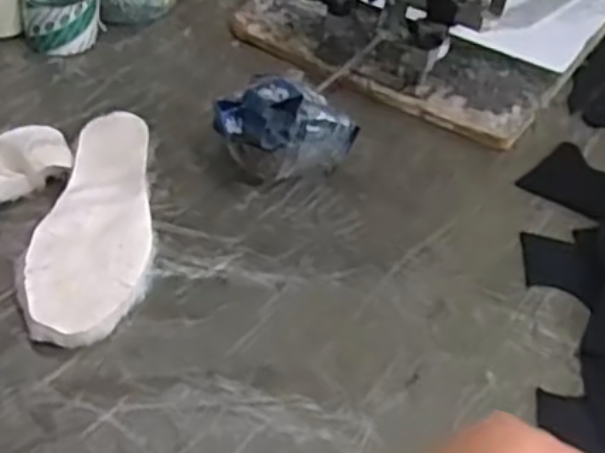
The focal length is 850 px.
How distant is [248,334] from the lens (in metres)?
0.649

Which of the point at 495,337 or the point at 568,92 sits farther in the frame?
the point at 568,92

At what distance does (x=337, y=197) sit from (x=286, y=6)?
0.313 meters

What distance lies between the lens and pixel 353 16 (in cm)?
88.5

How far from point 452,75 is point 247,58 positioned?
0.218 metres

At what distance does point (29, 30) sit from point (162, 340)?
0.436 metres

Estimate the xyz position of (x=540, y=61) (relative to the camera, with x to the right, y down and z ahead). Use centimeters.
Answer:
(25.0, -17.6, 92.6)

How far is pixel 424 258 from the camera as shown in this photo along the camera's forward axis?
0.727 meters

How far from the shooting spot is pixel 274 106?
70.0 cm

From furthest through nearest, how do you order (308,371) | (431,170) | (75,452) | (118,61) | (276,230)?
(118,61) > (431,170) > (276,230) > (308,371) > (75,452)

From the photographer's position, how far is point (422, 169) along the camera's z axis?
0.815 meters

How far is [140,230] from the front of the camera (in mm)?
693

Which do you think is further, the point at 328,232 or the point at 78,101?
the point at 78,101

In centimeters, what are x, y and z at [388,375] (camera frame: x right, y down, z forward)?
(6.1, 10.7, 63.2)

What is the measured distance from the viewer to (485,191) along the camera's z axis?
2.614 feet

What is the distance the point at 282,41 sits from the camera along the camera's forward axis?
933 mm

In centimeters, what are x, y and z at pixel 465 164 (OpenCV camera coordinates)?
(15.2, -5.9, 82.2)

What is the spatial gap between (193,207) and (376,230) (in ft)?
0.526

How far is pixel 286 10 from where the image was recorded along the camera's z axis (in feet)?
3.197

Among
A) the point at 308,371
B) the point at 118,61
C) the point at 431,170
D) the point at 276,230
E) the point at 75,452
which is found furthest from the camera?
the point at 118,61

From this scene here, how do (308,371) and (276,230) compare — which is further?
(276,230)

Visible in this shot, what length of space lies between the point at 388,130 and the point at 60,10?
1.204 ft

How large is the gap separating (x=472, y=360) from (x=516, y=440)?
379 mm
